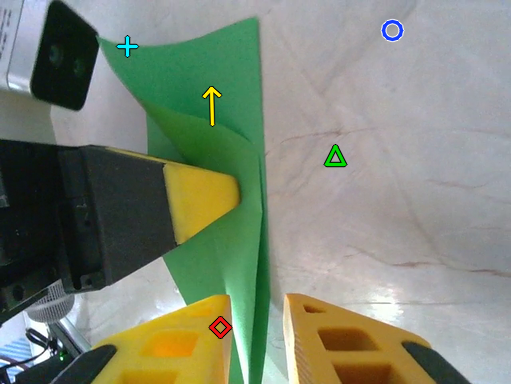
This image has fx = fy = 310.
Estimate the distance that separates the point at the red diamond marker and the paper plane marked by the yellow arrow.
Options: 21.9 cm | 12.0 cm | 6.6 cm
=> 12.0 cm
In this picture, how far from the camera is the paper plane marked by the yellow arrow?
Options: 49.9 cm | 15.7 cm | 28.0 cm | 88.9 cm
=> 15.7 cm
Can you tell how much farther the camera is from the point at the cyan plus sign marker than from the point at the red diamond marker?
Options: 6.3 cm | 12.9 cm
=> 12.9 cm
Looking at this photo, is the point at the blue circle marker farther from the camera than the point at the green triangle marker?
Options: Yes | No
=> No
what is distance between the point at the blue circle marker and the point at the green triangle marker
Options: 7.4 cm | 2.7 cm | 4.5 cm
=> 4.5 cm
